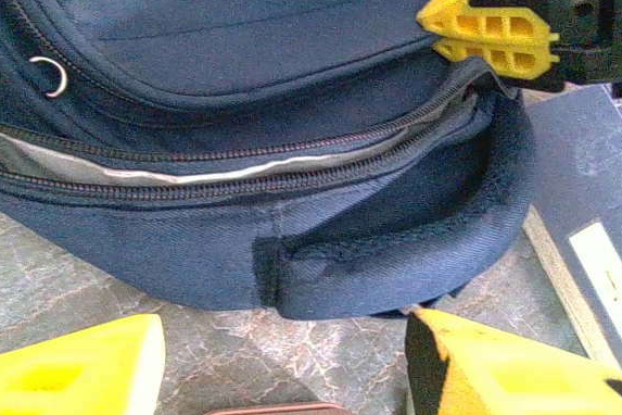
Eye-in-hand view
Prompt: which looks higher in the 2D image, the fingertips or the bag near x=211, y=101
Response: The bag near x=211, y=101

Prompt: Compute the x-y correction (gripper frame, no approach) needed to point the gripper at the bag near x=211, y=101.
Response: Left by 28 mm, up by 26 mm

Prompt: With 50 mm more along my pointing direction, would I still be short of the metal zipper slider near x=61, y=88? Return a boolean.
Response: True

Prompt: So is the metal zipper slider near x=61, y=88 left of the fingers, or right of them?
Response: Left

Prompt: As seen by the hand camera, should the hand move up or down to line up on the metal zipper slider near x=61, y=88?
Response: Up

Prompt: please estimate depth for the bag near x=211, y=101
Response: Approximately 165 mm

